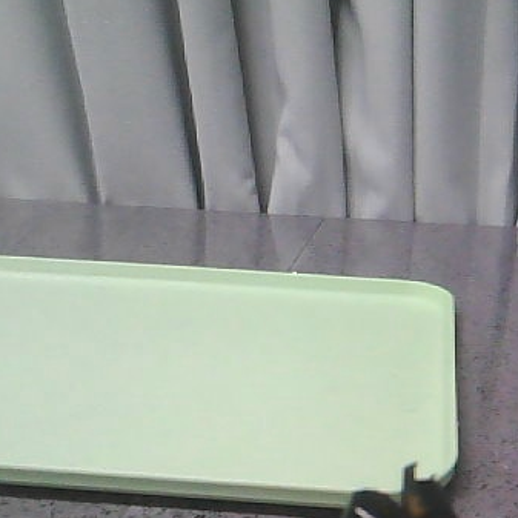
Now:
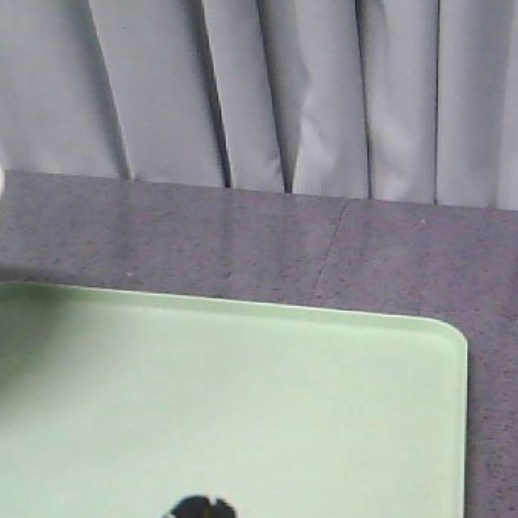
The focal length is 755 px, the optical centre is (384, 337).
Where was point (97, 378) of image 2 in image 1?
[41, 323]
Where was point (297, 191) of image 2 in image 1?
[273, 211]
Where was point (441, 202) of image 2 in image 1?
[421, 219]
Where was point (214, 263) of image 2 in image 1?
[181, 253]
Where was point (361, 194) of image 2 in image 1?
[339, 213]
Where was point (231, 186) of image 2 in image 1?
[204, 208]
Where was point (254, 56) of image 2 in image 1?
[230, 70]
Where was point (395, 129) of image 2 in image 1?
[372, 144]
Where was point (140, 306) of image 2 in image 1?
[97, 275]
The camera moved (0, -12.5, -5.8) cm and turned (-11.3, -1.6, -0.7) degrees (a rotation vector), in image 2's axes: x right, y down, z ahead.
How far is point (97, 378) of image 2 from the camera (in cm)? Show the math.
In image 1: (41, 323)
Lens distortion: small
With the camera's turn undone = (41, 323) rotated by (11.3, 1.6, 0.7) degrees = (59, 168)
Shift in y = 168 - 378 = -210 px
Pixels from centre = 168 - 337 = -169 px
Depth = (focal length * move down - pixels from centre * move ahead) / shift = (755 * (-12.5) - (-169) * (-5.8)) / (-210) = (-9437.5 - 980.2) / (-210) = -10417.7 / (-210) = 49.6 cm
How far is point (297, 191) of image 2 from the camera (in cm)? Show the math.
In image 1: (273, 211)
Lens distortion: small
With the camera's turn undone = (273, 211) rotated by (11.3, 1.6, 0.7) degrees = (292, 50)
Shift in y = 50 - 191 = -141 px
Pixels from centre = 50 - 337 = -287 px
Depth = (focal length * move down - pixels from centre * move ahead) / shift = (755 * (-12.5) - (-287) * (-5.8)) / (-141) = (-9437.5 - 1664.6) / (-141) = -11102.1 / (-141) = 78.7 cm
